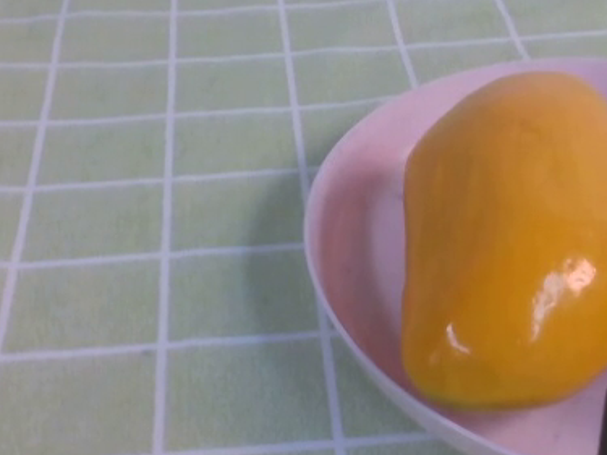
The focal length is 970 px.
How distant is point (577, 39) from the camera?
1.361ft

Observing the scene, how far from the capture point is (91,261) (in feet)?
1.038

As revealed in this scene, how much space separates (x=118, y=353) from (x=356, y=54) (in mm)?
183

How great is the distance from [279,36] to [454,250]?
0.687 ft

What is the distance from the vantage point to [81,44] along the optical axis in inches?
16.60

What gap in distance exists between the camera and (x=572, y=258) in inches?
9.05

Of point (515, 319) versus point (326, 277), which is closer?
point (515, 319)

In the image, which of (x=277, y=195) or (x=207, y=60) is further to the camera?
(x=207, y=60)

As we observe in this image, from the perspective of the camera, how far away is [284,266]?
31.2cm

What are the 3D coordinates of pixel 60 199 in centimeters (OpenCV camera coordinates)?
(-8.5, -1.0, 34.1)

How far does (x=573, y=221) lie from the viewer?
0.769 feet

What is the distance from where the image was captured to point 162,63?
1.340 ft

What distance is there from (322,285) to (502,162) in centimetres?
6.4

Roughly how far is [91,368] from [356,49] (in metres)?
0.194

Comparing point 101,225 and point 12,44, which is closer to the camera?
point 101,225

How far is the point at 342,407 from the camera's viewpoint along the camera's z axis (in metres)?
0.268

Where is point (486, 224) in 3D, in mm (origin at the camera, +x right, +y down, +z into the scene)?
(45, -1, 238)

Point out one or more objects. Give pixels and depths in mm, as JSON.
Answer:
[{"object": "yellow fruit", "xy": [522, 242], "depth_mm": 232}]
